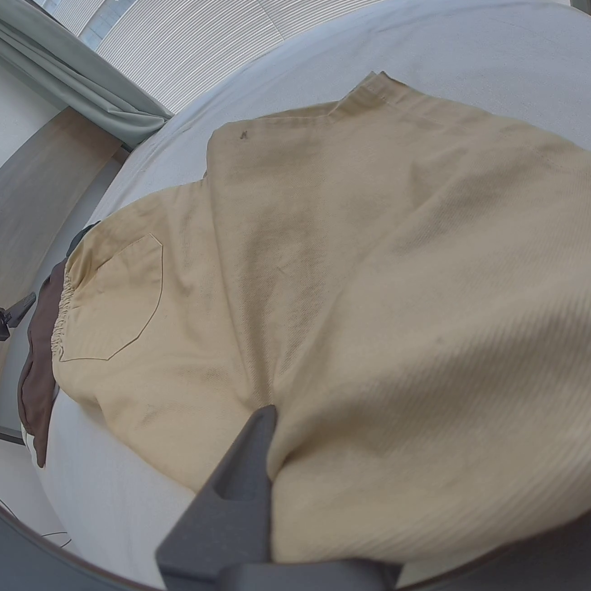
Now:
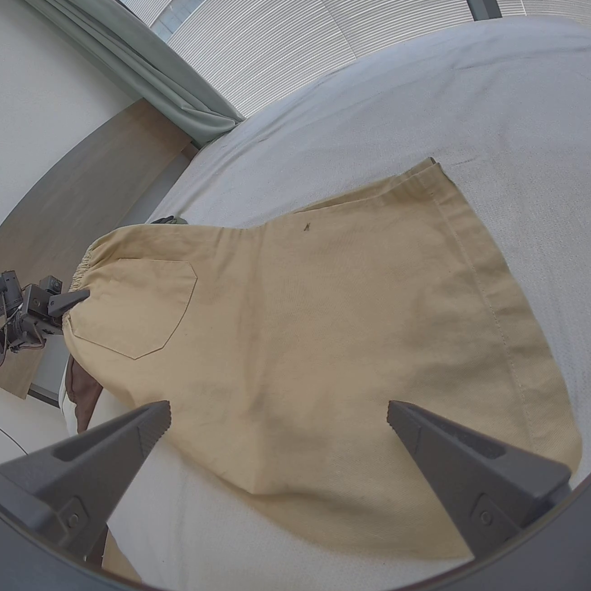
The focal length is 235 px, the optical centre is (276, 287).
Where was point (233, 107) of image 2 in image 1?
[162, 105]
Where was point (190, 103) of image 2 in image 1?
[117, 105]
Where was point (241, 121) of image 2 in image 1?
[170, 117]
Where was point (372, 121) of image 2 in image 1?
[285, 89]
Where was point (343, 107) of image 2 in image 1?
[261, 84]
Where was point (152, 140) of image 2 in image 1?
[82, 149]
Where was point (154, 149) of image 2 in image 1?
[84, 158]
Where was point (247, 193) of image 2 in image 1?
[167, 181]
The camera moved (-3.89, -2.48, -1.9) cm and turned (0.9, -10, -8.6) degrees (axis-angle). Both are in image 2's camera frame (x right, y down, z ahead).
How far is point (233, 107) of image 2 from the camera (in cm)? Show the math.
Same point in image 1: (162, 105)
Lens distortion: too large to triangulate
Estimated depth: about 104.5 cm
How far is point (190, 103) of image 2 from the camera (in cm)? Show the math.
Same point in image 1: (117, 105)
Lens distortion: too large to triangulate
Estimated depth: about 97.5 cm
